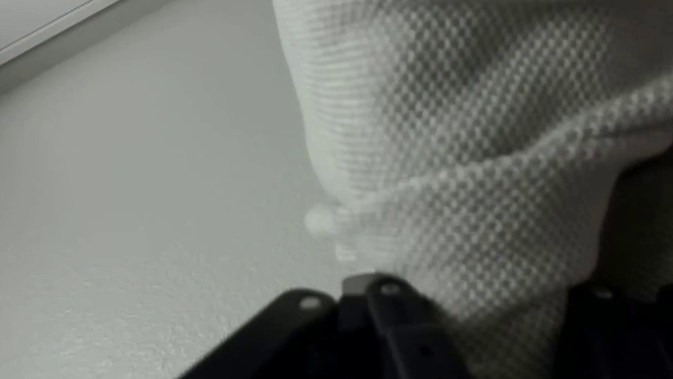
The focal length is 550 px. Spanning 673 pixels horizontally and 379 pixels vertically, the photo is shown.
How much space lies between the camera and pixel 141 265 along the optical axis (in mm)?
781

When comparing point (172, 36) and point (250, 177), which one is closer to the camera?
point (250, 177)

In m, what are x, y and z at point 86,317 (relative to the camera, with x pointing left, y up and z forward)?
(0.335, -0.172, 0.740)

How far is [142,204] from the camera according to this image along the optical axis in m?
0.918

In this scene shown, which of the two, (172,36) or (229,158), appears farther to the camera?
(172,36)

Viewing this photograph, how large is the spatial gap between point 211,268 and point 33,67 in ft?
5.302

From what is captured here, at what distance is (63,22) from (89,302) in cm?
150.9

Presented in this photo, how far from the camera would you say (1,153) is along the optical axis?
145.2cm

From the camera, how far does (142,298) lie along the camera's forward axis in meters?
0.717

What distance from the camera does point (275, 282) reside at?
2.095 ft

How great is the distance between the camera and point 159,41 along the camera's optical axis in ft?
5.427

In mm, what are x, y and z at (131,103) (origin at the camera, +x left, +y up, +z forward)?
(488, 204, 1326)

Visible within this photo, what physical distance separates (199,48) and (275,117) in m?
0.591

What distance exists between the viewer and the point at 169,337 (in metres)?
0.639

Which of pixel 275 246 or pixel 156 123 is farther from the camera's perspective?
pixel 156 123

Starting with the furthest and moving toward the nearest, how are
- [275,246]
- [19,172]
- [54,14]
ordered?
1. [54,14]
2. [19,172]
3. [275,246]

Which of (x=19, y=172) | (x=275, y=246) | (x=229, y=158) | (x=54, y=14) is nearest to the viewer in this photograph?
(x=275, y=246)

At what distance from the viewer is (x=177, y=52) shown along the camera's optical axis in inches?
59.13

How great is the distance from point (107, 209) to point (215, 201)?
0.810 ft

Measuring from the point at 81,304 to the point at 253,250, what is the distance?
26.8 cm

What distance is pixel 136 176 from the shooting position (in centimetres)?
100.8

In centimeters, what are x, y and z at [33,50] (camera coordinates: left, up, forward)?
(104.6, 48.1, 193.4)

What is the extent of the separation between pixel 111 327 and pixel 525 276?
687 mm
